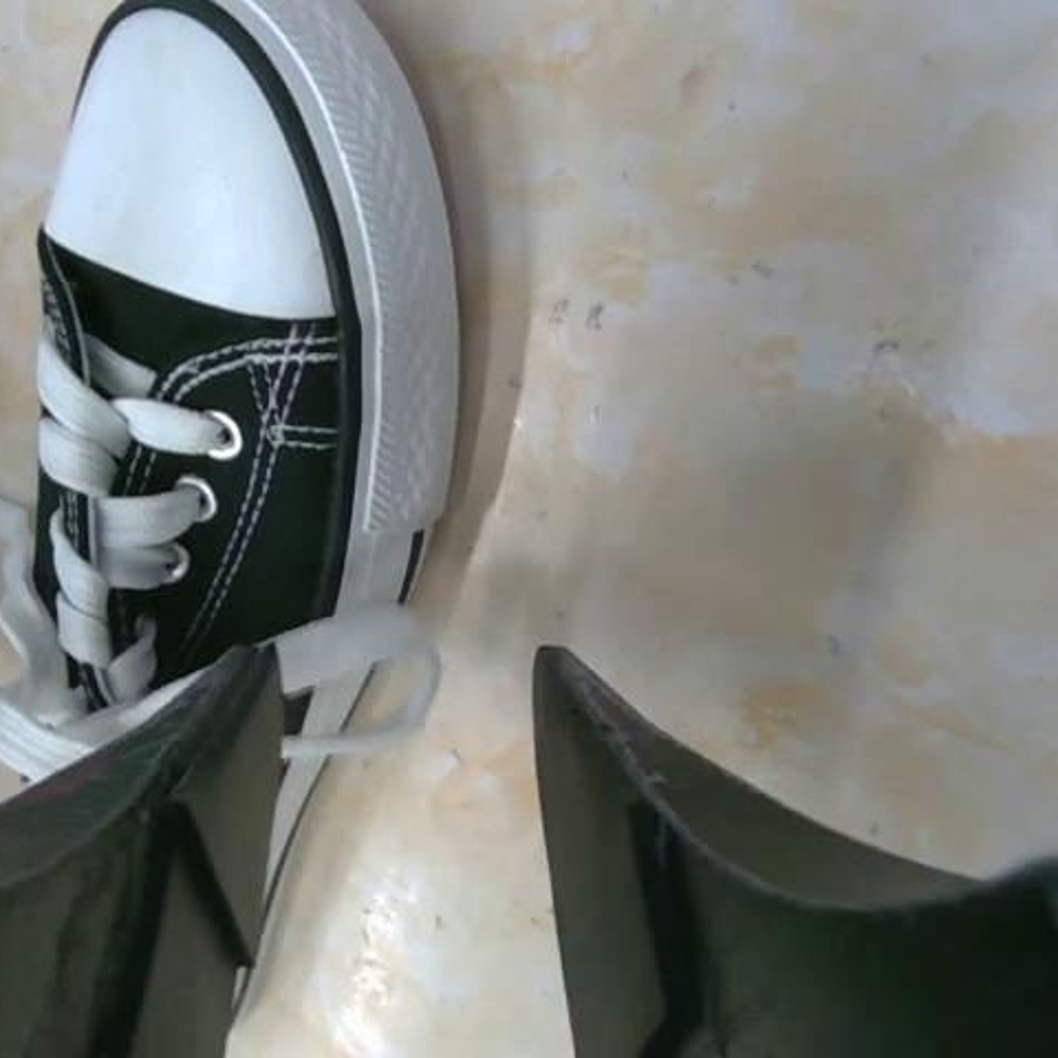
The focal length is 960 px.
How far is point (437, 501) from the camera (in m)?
0.179
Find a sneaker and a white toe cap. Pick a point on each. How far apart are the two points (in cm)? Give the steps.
Sneaker: pixel (247, 351), depth ~ 16.0 cm
White toe cap: pixel (181, 199), depth ~ 15.9 cm
Gap in the image plane ~ 2.8 cm
Depth gap = 16.0 - 15.9 = 0.1 cm
Total distance = sqrt(gap in the image plane**2 + depth gap**2) = sqrt(2.8**2 + 0.1**2) = 2.8 cm
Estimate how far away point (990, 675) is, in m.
0.141
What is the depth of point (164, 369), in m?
0.170
